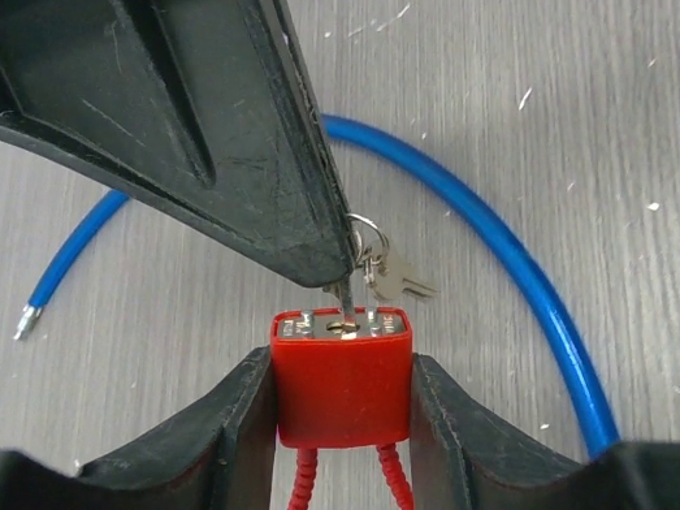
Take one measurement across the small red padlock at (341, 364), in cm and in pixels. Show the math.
Physical size ≈ 3.3 cm
Opposite edges: (340, 313), (343, 447)
Size in the image = √((343 - 340)² + (447 - 313)²) = 134 px
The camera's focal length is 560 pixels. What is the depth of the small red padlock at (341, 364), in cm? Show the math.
Distance from the camera = focal length × physical size / size in the image = 560 × 3.3 / 134 = 13.8 cm
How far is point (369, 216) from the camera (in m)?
0.29
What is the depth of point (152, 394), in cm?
35.6
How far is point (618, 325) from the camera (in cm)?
21.4
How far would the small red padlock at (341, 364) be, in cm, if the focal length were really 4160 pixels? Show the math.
Distance from the camera = focal length × physical size / size in the image = 4160 × 3.3 / 134 = 102.4 cm
